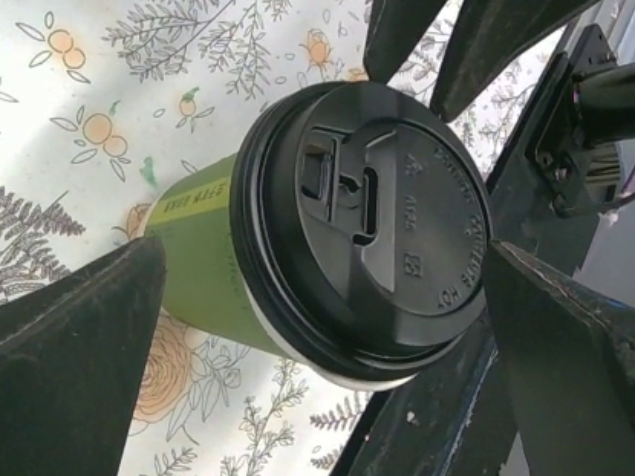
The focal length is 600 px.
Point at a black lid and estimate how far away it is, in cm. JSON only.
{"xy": [360, 210], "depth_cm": 16.0}
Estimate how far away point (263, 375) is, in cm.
27.8
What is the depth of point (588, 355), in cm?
9.1
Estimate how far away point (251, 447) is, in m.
0.270
